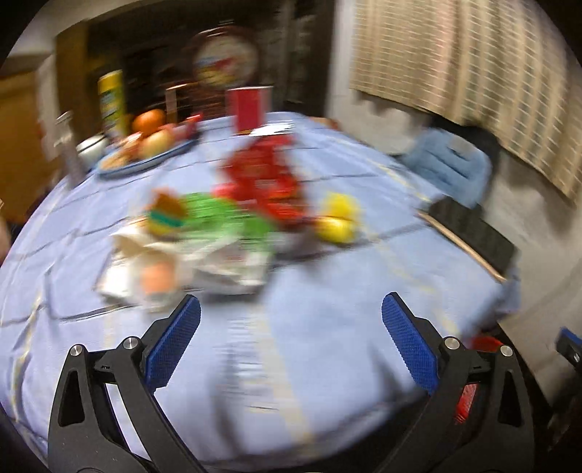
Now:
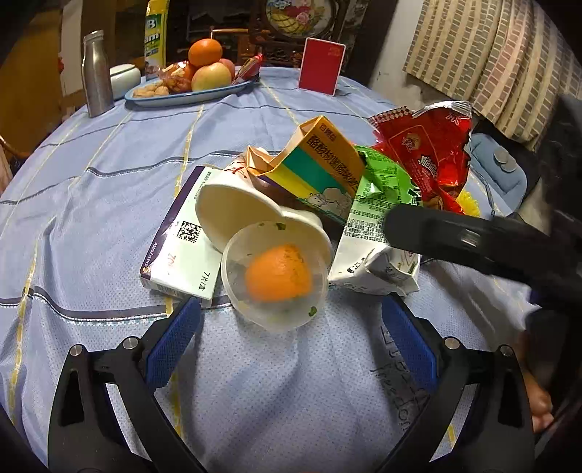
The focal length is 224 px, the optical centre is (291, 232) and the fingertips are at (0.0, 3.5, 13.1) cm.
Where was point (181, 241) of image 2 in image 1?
[117, 270]
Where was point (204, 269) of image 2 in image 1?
[126, 283]
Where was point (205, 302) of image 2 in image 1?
[128, 302]
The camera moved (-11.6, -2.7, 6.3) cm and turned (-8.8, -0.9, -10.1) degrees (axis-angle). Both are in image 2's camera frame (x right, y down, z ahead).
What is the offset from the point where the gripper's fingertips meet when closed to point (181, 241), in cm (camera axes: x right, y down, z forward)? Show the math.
Match in image 1: (117, 270)
Lens distortion: too large to triangulate
Estimated depth ≈ 12.0 cm
Right of the camera ≈ -6.5 cm
Down from the camera ≈ 0.5 cm
From the fingertips = (right, down, depth) - fingertips = (-6.5, 0.5, 12.0) - (0.0, 3.5, 13.1) = (-6.5, -3.0, -1.1) cm
If I closed now, would that point be between the fingertips? no
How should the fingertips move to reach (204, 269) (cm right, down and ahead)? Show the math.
Match in image 1: (126, 283)
Lens distortion: too large to triangulate
Estimated depth ≈ 11.6 cm
Right of the camera ≈ -4.8 cm
Down from the camera ≈ 2.0 cm
From the fingertips = (right, down, depth) - fingertips = (-4.8, 2.0, 11.6) - (0.0, 3.5, 13.1) = (-4.8, -1.5, -1.5) cm
If I closed now, would that point be between the fingertips? maybe
